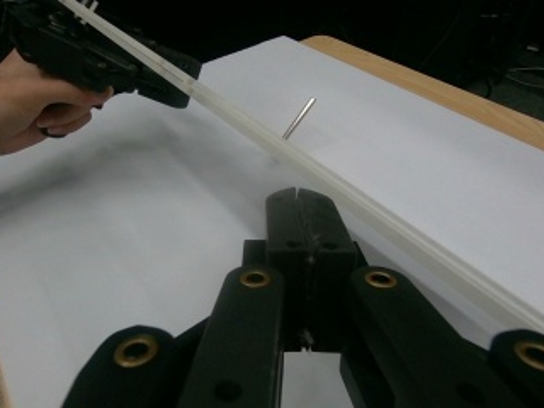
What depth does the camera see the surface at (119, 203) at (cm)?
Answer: 34.7
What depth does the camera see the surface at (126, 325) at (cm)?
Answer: 26.0
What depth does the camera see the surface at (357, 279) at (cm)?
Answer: 7.4
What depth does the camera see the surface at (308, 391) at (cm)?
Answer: 22.9
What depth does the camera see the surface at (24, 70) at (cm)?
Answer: 27.0
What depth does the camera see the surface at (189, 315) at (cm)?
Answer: 26.5
